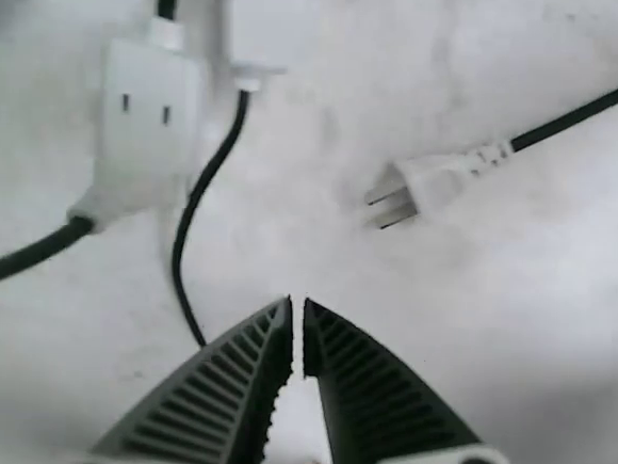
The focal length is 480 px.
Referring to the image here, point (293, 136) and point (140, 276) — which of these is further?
point (140, 276)

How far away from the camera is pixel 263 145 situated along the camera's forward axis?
0.168 m

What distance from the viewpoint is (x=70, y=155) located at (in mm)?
173

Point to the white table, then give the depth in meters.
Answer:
(535,321), 0.206 meters

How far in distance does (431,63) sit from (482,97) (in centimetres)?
2.1

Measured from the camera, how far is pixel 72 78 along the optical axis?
15.9 centimetres

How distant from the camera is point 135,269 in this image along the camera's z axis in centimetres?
19.9

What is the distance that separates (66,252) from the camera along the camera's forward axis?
19.6 centimetres

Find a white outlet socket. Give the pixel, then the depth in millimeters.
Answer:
(141, 113), 143 millimeters

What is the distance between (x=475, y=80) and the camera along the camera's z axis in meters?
0.154

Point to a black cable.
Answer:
[29,258]

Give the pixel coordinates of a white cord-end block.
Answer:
(263,12)

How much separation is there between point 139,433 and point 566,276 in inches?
6.84

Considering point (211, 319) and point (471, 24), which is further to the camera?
point (211, 319)

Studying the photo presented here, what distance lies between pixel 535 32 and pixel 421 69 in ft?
0.117

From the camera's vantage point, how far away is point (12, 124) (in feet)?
0.551

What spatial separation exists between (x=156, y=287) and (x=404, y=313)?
0.345ft

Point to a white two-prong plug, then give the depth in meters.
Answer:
[423, 181], 0.173 meters

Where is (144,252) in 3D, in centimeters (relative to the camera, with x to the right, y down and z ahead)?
(-6.5, 0.8, 19.4)

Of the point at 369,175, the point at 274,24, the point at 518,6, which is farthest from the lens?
the point at 369,175

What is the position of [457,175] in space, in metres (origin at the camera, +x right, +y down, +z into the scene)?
(0.054, -0.020, 0.172)

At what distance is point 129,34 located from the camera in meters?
0.151
